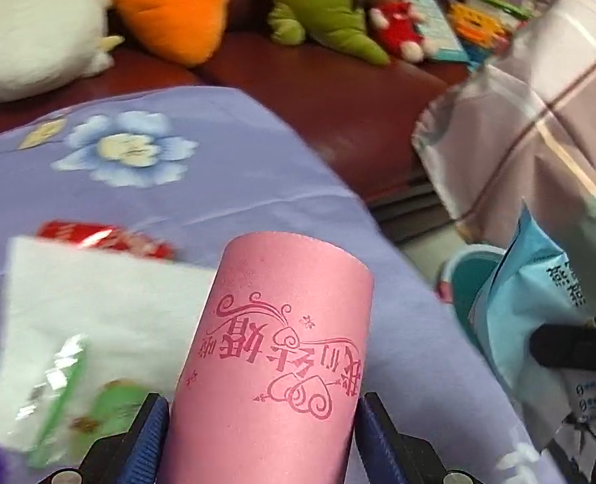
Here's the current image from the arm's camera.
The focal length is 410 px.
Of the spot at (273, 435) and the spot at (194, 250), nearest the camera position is the spot at (273, 435).
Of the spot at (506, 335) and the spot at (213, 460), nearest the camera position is the spot at (213, 460).
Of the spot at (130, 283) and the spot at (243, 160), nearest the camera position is the spot at (130, 283).
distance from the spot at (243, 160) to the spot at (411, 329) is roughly 223 millimeters
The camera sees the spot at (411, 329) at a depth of 302 millimeters.
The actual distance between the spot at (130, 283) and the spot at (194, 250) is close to 94 millimeters.
